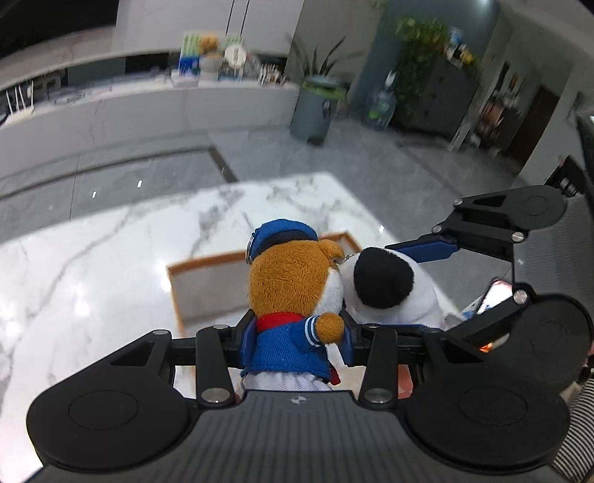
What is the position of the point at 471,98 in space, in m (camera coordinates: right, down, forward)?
(2.237, -1.962, 2.668)

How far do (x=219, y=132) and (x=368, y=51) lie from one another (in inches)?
57.38

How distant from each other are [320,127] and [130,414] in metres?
1.828

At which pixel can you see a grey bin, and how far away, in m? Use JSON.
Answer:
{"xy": [315, 108], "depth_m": 1.563}

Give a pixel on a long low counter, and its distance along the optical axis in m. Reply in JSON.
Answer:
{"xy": [130, 108], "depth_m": 1.148}

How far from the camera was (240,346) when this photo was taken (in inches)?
3.89

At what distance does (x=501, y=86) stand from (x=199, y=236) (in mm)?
4985

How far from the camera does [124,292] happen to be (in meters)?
0.322

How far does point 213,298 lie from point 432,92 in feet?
9.705

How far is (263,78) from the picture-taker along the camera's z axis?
155.0cm

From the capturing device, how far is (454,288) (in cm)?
116.6

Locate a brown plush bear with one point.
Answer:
(293, 282)

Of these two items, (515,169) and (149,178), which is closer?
(149,178)

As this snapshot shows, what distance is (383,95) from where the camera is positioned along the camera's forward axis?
2.155 meters

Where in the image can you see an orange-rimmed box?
[208,285]

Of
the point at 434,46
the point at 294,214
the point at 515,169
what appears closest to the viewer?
the point at 294,214

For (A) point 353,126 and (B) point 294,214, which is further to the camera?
(A) point 353,126

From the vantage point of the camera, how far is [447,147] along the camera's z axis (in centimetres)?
284.9

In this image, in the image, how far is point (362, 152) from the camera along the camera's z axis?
188.4 cm

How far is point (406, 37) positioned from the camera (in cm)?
176.8

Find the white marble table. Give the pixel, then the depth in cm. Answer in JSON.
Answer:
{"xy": [93, 267], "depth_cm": 32.8}

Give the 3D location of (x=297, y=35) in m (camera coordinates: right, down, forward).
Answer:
(0.004, -1.494, 1.512)
